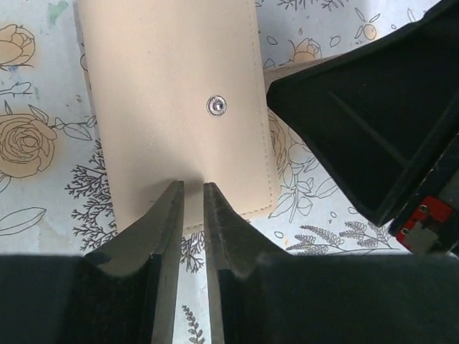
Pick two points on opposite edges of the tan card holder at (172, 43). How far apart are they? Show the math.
Physical span ~ 7.3 cm
Opposite edges: (96, 115), (264, 93)
Apparent span = sqrt((264 - 96)**2 + (115 - 93)**2) = 169 px
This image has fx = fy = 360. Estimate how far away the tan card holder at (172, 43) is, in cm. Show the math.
Depth = focal length * physical span / apparent span = 360 * 7.3 / 169 = 15.6 cm
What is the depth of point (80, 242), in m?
0.152
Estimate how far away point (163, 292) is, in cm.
7.7
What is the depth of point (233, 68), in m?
0.157
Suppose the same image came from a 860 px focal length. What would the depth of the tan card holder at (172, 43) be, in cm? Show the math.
Depth = focal length * physical span / apparent span = 860 * 7.3 / 169 = 37.1 cm
